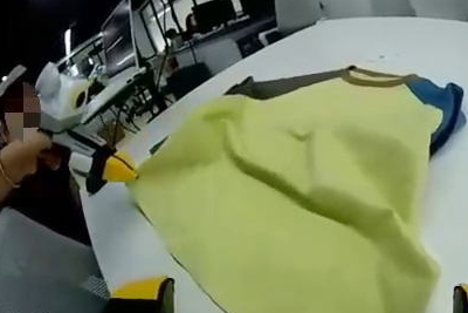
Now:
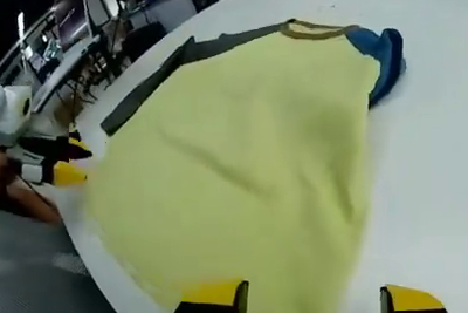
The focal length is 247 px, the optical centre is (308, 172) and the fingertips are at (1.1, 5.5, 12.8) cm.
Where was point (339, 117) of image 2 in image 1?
[403, 160]
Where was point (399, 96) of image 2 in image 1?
[460, 147]
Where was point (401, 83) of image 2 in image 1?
[461, 133]
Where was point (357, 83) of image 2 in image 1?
[419, 129]
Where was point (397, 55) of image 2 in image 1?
[457, 107]
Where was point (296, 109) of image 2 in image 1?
[361, 149]
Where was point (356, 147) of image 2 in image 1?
[419, 187]
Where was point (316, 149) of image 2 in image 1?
[382, 187]
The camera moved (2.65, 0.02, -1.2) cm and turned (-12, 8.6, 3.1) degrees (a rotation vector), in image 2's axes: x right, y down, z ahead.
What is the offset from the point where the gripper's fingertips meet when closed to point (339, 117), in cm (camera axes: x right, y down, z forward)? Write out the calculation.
Match in image 1: (403, 160)
Lens distortion: too large to triangulate
Depth by eye ≈ 19.6 cm
Right of the camera ≈ 2.6 cm
Down from the camera ≈ -4.5 cm
From the fingertips = (right, down, depth) − fingertips = (2.6, -4.5, 19.6) − (1.1, 5.5, 12.8) = (1.5, -10.0, 6.8) cm
Between the fingers? no
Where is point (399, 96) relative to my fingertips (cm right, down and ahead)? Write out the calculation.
Match in image 1: (460, 147)
Lens distortion: too large to triangulate
Depth by eye ≈ 24.0 cm
Right of the camera ≈ 9.6 cm
Down from the camera ≈ -8.0 cm
From the fingertips = (right, down, depth) − fingertips = (9.6, -8.0, 24.0) − (1.1, 5.5, 12.8) = (8.5, -13.5, 11.2) cm
Between the fingers? no
